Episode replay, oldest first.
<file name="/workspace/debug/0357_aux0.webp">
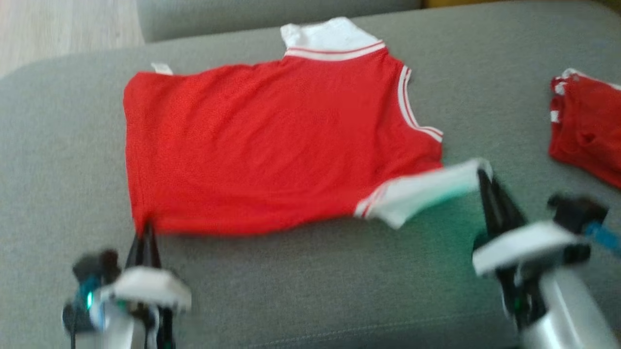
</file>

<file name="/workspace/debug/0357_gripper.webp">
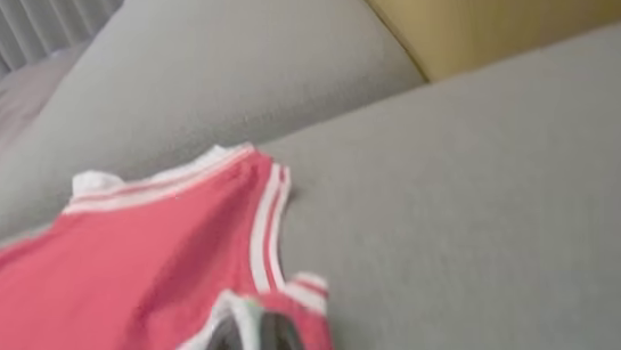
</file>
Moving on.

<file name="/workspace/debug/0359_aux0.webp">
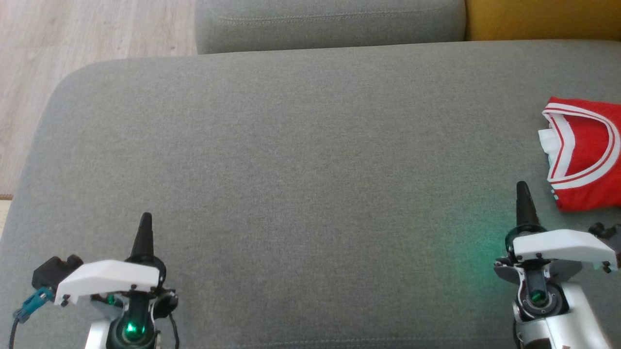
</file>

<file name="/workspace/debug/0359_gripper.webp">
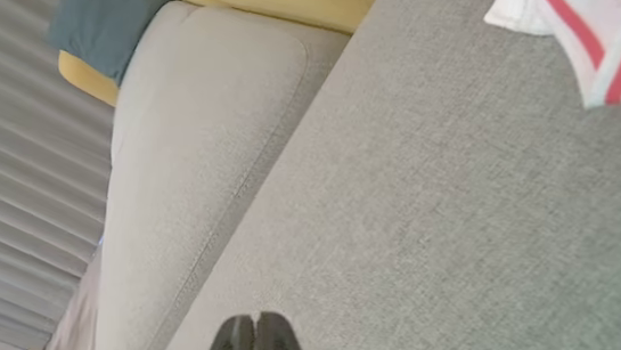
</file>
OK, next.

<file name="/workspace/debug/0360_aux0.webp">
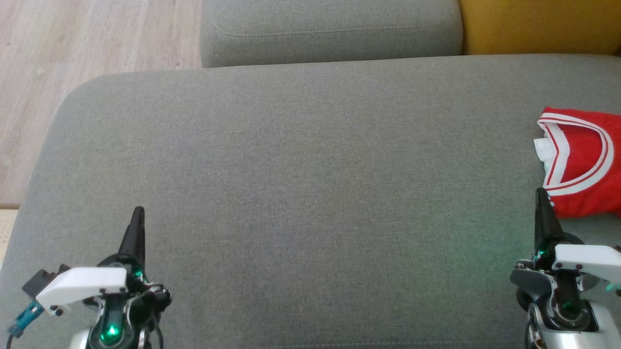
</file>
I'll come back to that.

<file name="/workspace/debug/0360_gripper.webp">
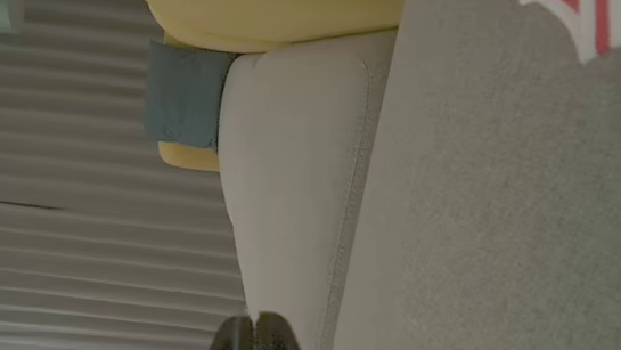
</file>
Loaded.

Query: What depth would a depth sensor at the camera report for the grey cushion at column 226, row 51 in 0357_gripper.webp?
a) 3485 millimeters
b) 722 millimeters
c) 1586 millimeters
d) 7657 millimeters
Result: b
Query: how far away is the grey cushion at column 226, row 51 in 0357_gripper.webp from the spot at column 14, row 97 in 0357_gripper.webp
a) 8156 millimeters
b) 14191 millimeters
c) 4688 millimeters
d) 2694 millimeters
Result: d
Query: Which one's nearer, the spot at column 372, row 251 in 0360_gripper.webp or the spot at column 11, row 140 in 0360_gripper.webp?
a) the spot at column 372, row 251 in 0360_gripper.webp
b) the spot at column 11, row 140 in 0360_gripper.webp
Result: a
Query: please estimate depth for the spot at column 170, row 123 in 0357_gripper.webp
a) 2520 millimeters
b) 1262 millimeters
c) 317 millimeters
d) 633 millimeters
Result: d
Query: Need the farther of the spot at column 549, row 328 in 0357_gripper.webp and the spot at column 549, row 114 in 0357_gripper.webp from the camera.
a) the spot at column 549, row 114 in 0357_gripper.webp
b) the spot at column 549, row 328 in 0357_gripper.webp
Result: a
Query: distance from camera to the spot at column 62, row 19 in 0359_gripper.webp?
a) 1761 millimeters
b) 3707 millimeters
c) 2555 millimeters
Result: c
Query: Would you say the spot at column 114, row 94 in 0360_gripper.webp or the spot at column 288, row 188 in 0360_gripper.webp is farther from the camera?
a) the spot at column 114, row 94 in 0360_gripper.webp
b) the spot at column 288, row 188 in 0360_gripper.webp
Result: a
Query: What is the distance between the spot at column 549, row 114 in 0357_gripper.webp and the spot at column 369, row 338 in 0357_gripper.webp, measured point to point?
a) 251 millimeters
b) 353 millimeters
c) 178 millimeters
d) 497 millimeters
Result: c
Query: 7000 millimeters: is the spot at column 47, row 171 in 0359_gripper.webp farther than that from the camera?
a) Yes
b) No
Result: b
